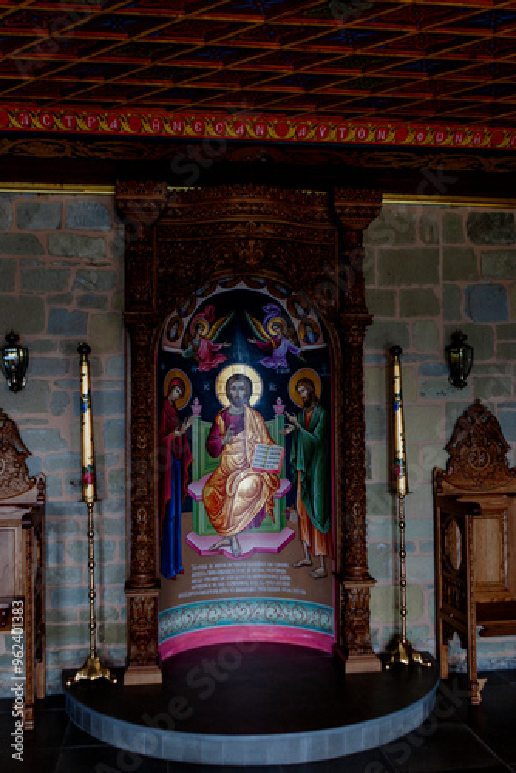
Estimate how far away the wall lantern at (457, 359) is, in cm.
403.9
